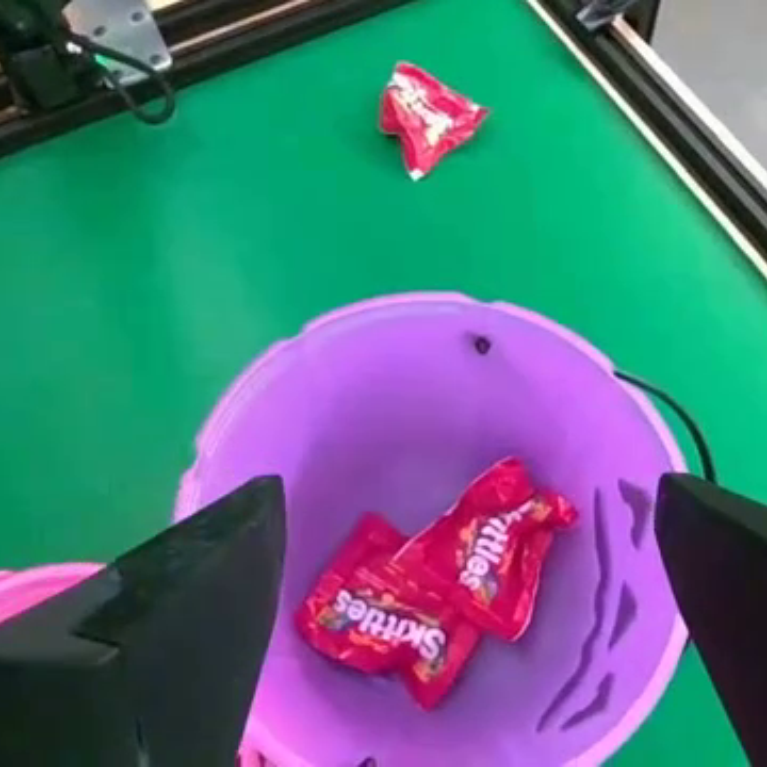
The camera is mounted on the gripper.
<question>Up or down, in the image from the gripper's camera, to point the fingers at the red packet at [431, 116]? Reply in plain English.</question>
<answer>I'd say up.</answer>
<question>How far does the TCP still need to travel forward to reach the level of the red packet at [431, 116], in mm? Roughly is fine. Reply in plain English.</question>
<answer>That'd be 405 mm.</answer>
